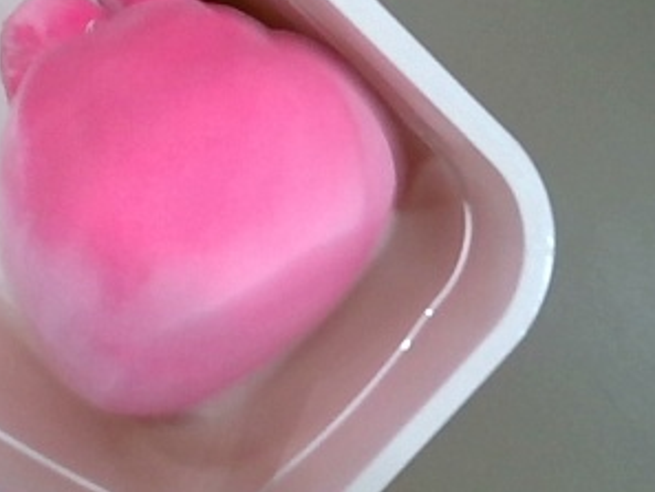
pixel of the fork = Fork not found
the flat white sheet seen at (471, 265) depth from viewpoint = No flat white sheet visible
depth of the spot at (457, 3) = 45 centimetres
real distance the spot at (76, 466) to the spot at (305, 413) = 11 centimetres
